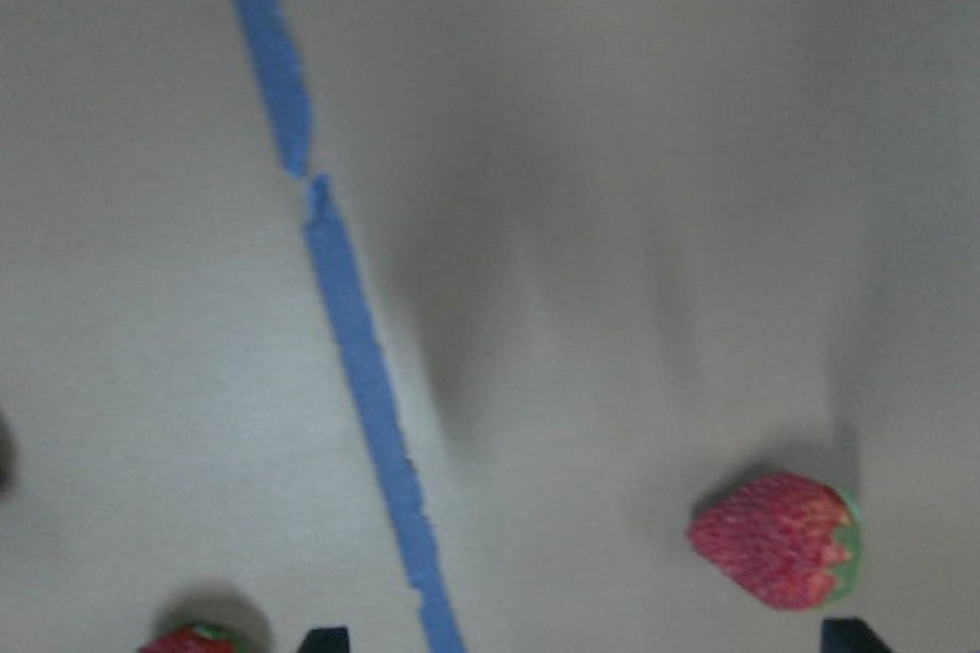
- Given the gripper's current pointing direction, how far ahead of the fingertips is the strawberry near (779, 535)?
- 16 millimeters.
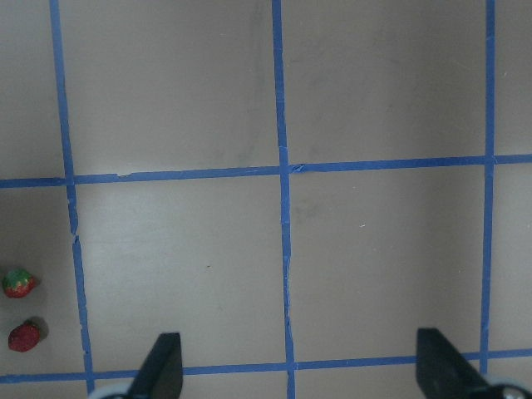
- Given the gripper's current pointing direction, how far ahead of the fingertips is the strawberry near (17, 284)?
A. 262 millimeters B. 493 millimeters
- A
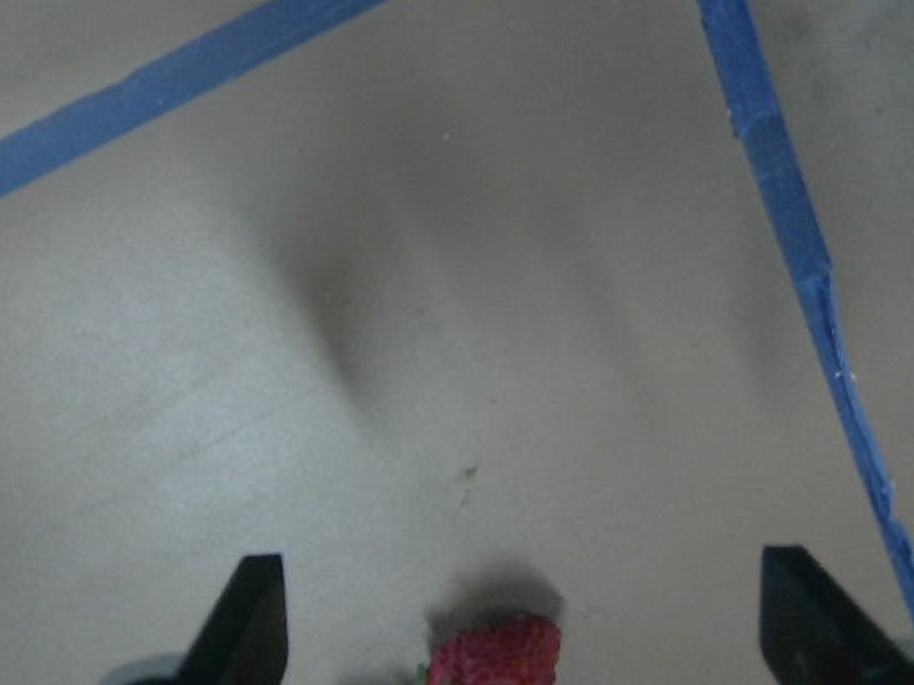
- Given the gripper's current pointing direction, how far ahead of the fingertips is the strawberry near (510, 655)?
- 20 millimeters.
